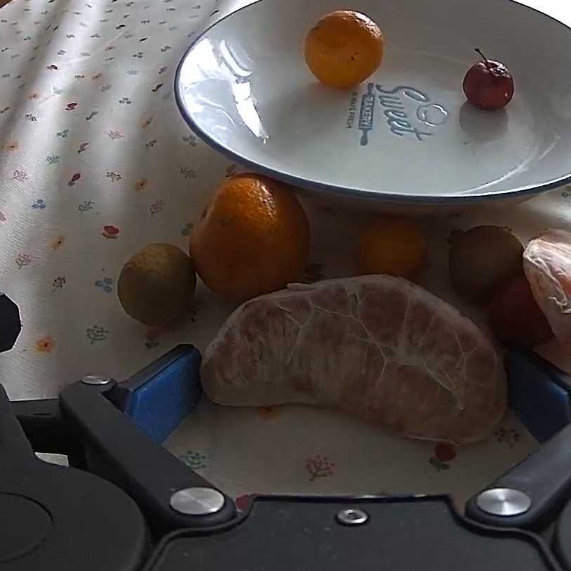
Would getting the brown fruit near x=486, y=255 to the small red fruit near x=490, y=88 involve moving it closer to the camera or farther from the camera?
farther

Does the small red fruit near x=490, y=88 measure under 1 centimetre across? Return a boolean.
false

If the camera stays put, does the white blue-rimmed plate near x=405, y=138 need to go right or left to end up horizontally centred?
left

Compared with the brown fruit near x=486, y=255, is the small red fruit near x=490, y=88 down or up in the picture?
up

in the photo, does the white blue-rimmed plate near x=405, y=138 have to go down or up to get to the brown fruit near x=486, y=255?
down

